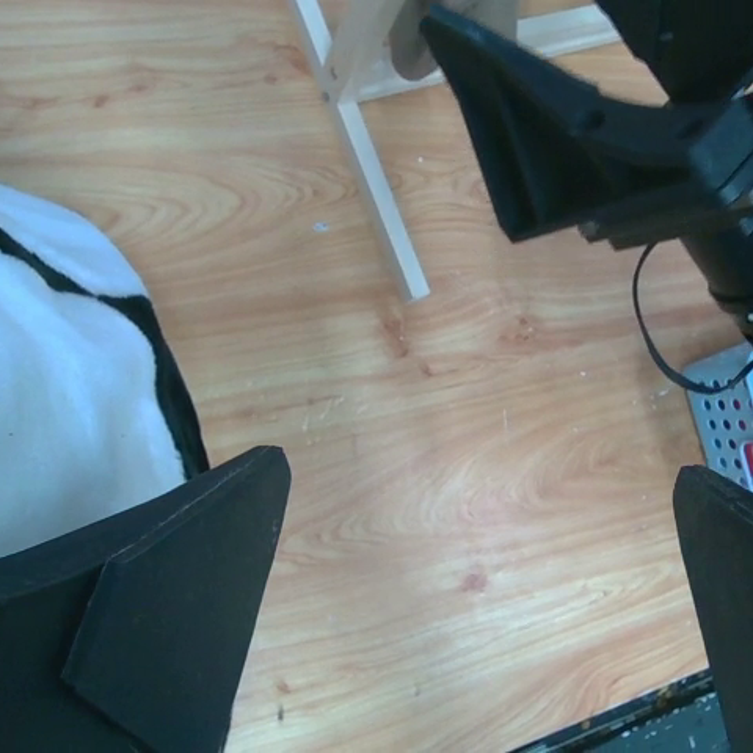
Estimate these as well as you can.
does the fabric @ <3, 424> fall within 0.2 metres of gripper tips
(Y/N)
Y

